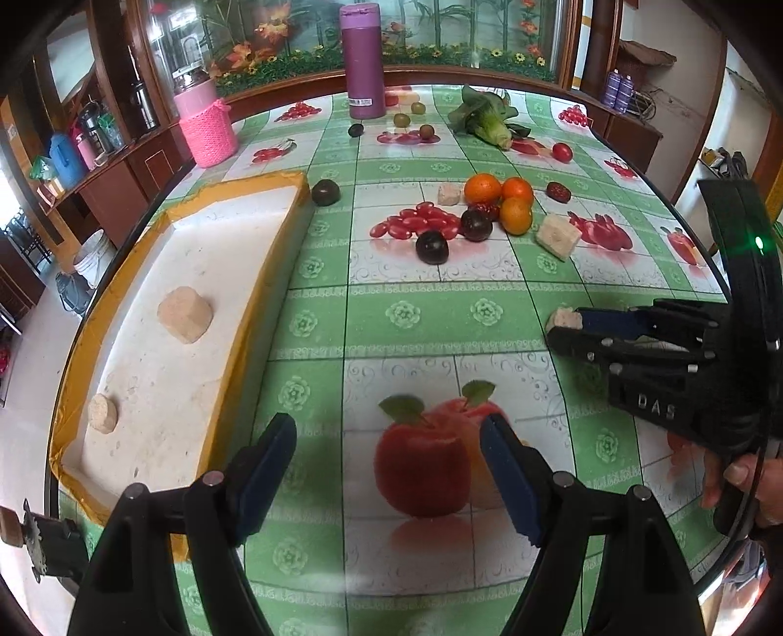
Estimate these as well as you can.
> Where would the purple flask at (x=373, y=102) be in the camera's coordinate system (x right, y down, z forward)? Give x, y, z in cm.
(-2.2, -38.4, 38.2)
